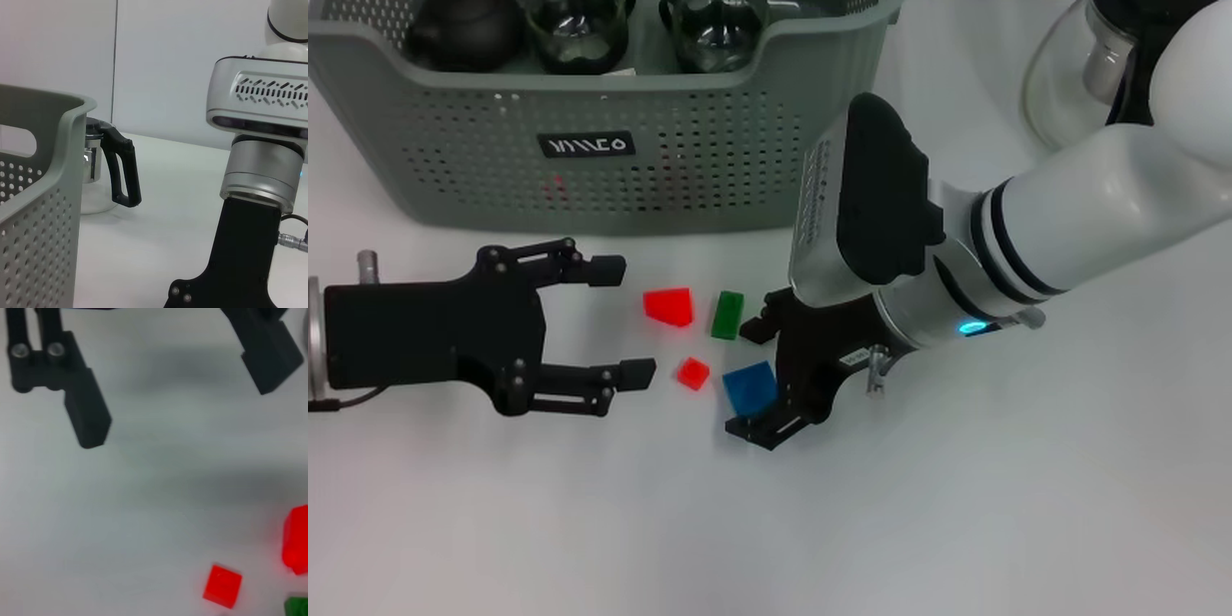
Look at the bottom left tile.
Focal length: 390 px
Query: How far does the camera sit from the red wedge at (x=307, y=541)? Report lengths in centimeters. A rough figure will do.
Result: 20 centimeters
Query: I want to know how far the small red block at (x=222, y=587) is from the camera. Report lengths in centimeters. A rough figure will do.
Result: 20 centimeters
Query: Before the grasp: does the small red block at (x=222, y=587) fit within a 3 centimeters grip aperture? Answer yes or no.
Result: Yes
